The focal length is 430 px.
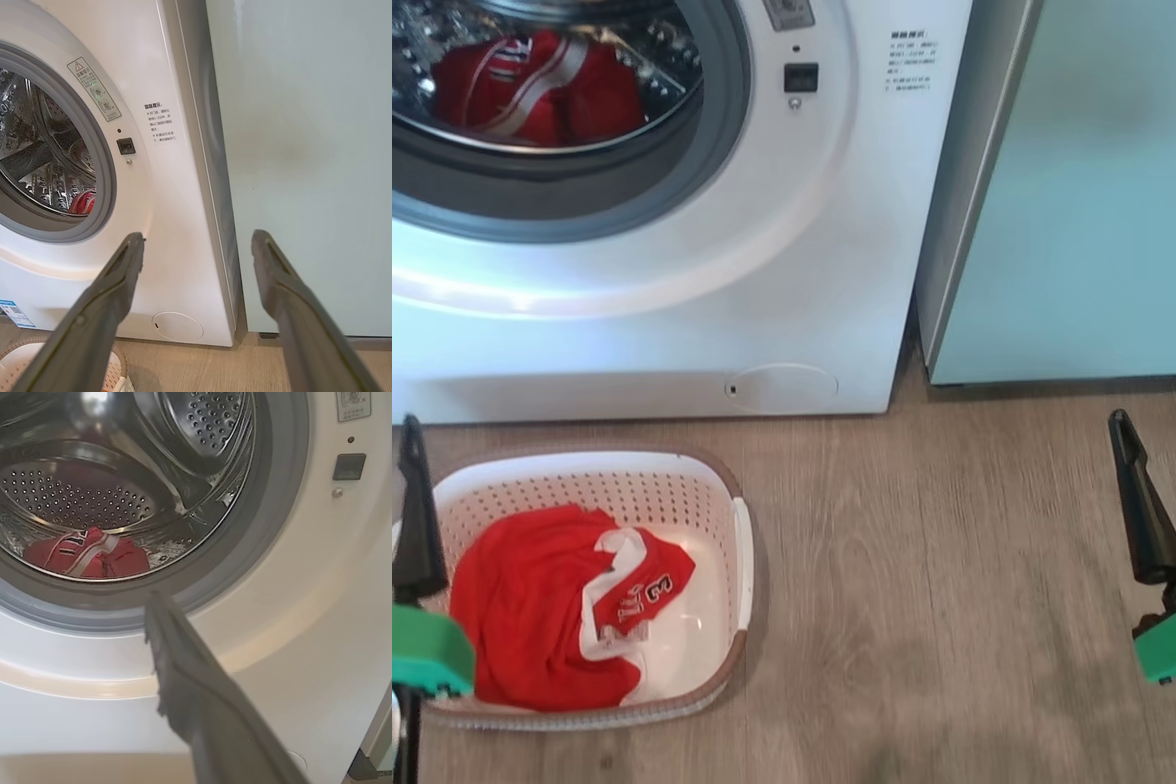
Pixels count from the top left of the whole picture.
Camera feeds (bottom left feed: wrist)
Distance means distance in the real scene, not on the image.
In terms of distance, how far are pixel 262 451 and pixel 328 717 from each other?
319mm

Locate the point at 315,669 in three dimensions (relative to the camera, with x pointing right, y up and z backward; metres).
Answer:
(0.115, -0.081, -0.490)

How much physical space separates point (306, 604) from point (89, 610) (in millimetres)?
207

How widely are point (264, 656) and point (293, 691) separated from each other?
64mm

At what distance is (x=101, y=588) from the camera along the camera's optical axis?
1.522ft

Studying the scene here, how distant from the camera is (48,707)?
471 mm

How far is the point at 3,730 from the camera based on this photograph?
0.49m

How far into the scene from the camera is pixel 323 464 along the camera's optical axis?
0.37 m

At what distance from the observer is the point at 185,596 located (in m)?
0.43

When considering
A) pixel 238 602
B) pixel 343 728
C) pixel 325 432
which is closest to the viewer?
pixel 325 432

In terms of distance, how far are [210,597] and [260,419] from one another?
0.17m

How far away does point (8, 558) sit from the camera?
414mm

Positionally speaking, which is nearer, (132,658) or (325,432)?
(325,432)

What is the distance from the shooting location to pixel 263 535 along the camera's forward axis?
0.40 metres

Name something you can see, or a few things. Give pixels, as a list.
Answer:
- open drum (99, 417)

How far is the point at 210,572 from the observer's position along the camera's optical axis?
1.386ft

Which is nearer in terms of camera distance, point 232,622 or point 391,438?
point 391,438

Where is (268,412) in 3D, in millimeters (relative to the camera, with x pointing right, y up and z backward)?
(54, 133, -341)
